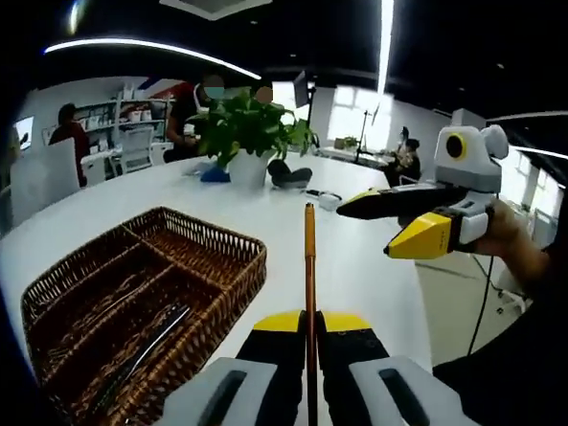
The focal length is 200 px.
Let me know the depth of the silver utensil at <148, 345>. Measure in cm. 14.0
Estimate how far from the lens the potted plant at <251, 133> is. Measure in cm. 55.5
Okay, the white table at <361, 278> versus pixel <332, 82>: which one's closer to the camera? white table at <361, 278>
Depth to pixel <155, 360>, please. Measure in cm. 12.8
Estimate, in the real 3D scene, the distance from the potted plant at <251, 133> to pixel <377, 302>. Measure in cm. 52.7
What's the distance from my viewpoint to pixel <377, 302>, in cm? 24.4
